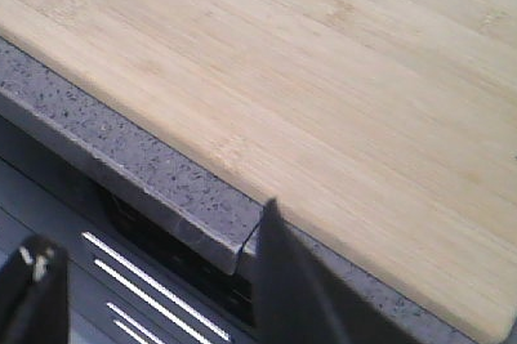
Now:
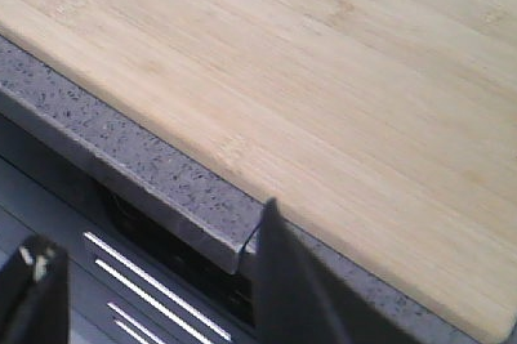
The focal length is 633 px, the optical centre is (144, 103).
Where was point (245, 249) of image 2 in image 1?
[243, 249]
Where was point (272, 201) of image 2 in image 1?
[271, 202]
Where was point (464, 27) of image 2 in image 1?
[463, 27]
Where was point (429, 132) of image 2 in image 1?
[428, 132]
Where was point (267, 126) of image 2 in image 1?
[265, 127]
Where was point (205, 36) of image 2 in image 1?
[203, 37]
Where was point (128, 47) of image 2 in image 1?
[126, 47]
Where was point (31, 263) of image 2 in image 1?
on the gripper
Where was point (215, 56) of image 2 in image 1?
[214, 56]
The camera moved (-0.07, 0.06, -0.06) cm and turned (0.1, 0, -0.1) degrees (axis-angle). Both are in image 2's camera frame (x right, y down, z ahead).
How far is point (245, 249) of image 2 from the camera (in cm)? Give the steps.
In image 1: (243, 249)
Lens distortion: small
Without the rotation = (243, 249) rotated by (-0.1, 0, 0.1) degrees = (243, 250)
Shift in x = 243 - 245 = -2 px, too small to triangulate
Estimated depth ≈ 31.6 cm
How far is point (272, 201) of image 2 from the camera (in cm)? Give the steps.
In image 1: (271, 202)
Lens distortion: small
Without the rotation = (271, 202) rotated by (-0.1, 0, 0.1) degrees = (271, 203)
Shift in y = 203 - 201 = 2 px, too small to triangulate
Estimated depth ≈ 31.0 cm
